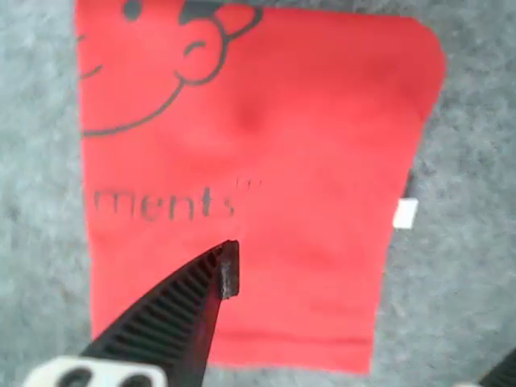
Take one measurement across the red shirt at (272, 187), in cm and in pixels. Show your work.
Actual size ~ 16.2 cm
Edges: (84, 174), (400, 196)
Size in pixels = sqrt((400 - 84)**2 + (196 - 174)**2) = 317 px
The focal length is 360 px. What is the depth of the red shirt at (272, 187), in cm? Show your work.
Depth = focal length * actual size / size in pixels = 360 * 16.2 / 317 = 18.4 cm
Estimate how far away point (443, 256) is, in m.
0.193
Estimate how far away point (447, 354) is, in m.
0.218
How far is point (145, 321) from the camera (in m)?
0.090
